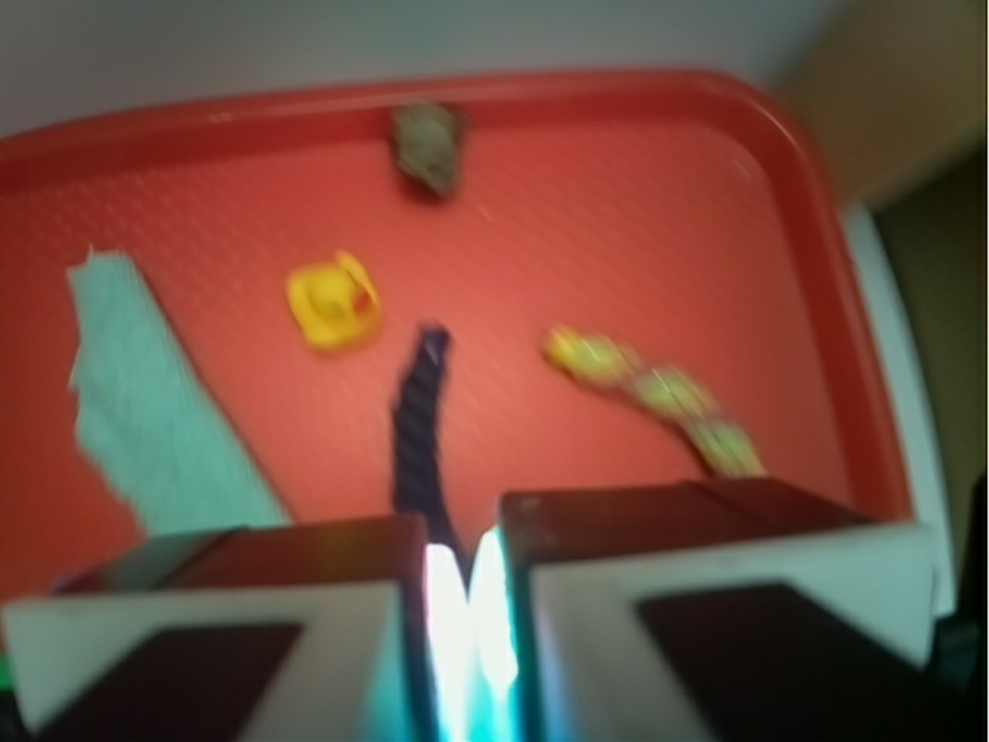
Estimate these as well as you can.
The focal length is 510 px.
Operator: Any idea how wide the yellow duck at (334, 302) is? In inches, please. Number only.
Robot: 1.2
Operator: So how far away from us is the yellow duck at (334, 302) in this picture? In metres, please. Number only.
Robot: 0.187
